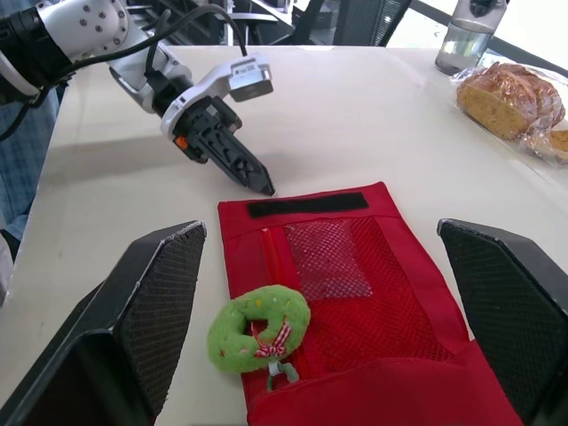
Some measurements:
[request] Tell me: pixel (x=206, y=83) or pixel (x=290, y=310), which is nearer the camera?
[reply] pixel (x=290, y=310)
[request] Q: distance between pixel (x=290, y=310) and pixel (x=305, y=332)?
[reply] 26 millimeters
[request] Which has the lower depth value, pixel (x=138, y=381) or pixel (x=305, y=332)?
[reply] pixel (x=138, y=381)
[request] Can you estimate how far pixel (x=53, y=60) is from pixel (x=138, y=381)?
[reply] 359 millimeters
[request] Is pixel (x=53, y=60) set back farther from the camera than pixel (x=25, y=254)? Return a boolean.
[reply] true
